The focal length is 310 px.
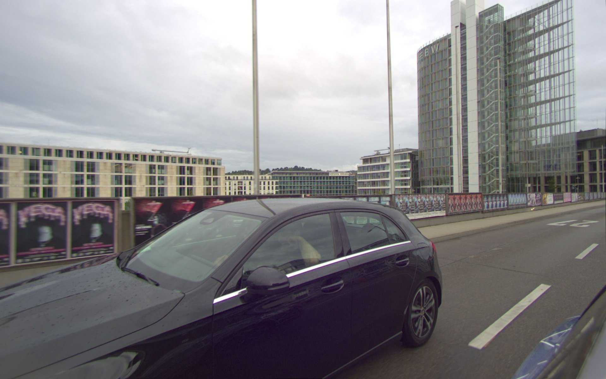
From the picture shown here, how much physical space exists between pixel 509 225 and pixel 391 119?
6.79 metres

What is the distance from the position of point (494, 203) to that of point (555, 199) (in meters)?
14.1

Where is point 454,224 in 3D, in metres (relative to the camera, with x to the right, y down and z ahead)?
(5.99, 1.43, 12.10)

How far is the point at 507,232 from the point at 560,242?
2.12 m

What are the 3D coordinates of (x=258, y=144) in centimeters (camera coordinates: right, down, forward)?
(-97, -95, 743)

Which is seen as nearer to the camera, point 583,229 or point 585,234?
point 585,234

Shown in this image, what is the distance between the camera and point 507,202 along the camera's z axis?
17.6 m

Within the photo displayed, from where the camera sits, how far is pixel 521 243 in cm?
855

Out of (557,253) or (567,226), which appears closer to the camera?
(557,253)

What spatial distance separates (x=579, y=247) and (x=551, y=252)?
1.44 metres

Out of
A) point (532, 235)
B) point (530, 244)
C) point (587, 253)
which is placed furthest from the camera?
point (532, 235)

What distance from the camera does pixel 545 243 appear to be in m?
8.65

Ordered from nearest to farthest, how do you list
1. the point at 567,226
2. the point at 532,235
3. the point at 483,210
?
the point at 532,235
the point at 567,226
the point at 483,210

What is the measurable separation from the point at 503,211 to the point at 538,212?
3327 millimetres

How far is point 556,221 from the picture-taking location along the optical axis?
14797mm

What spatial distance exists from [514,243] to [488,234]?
1.83m

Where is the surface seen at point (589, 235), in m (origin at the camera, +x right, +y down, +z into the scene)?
(9.38, 1.55, 10.12)

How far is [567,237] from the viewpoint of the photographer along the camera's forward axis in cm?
982

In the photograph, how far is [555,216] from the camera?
1780 centimetres

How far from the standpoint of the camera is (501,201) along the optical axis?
1688 centimetres

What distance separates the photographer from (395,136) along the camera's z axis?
1124 centimetres

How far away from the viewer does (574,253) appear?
7.29m

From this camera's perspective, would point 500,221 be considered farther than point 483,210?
No
